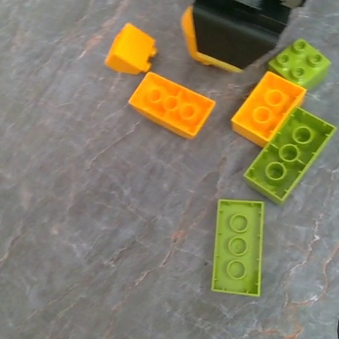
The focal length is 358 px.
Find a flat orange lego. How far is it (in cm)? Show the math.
Position in the image: (268, 107)
Edge pixels: (246, 137), (289, 81)
Apparent size = sqrt((289 - 246)**2 + (137 - 81)**2) = 71 px
True size ~ 5.1 cm
Depth = focal length * true size / apparent size = 358 * 5.1 / 71 = 25.7 cm
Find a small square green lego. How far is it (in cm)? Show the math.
Position in the image: (300, 63)
Edge pixels: (281, 52), (324, 75)
Apparent size = sqrt((324 - 281)**2 + (75 - 52)**2) = 49 px
True size ~ 3.7 cm
Depth = focal length * true size / apparent size = 358 * 3.7 / 49 = 27.0 cm
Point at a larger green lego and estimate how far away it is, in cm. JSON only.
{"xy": [291, 152], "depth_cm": 25.3}
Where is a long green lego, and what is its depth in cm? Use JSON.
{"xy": [238, 246], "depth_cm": 24.8}
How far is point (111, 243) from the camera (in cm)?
28.4
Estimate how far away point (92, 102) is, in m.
0.328
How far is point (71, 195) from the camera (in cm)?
30.6
